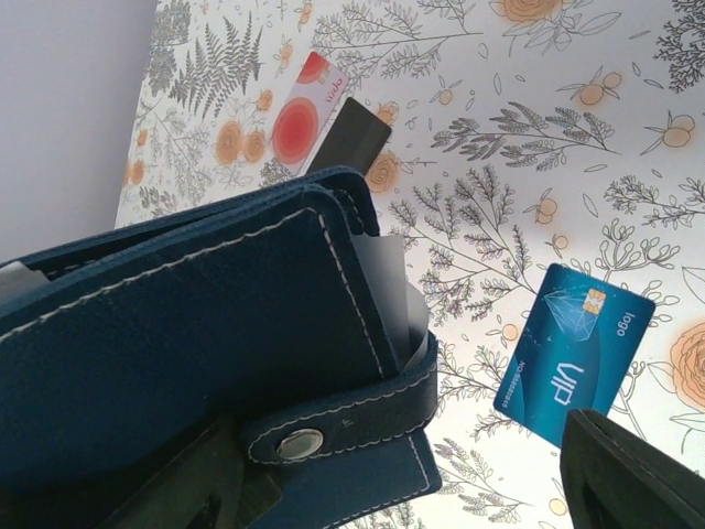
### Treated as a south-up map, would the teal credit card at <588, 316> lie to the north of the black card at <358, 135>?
yes

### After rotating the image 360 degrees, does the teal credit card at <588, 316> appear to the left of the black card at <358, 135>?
no

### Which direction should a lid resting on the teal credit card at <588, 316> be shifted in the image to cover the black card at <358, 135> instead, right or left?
left

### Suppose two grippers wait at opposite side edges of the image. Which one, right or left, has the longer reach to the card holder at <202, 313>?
right

